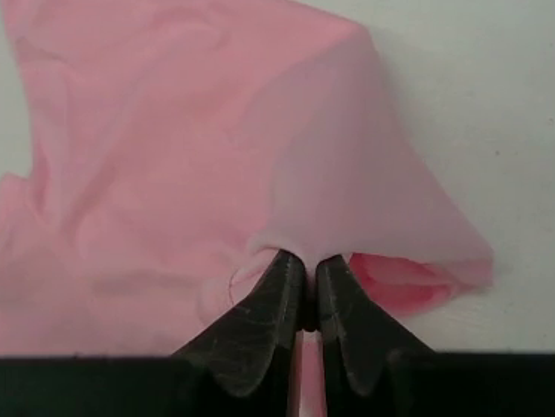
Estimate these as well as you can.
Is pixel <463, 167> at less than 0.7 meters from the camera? Yep.
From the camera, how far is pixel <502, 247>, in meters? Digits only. 0.349
